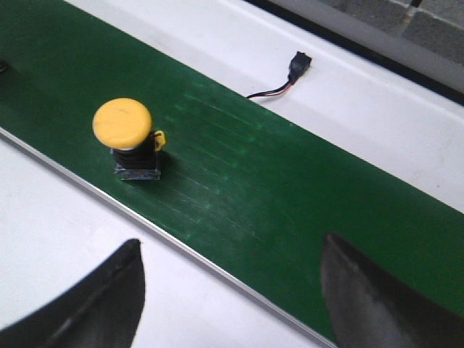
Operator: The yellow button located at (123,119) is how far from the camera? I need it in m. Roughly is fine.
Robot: Looks like 0.23 m.
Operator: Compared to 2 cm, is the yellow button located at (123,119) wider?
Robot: Yes.
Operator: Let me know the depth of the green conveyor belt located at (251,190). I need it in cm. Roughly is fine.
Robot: It's roughly 30 cm from the lens.
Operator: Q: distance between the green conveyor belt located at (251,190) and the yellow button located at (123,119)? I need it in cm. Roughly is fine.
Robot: approx 12 cm
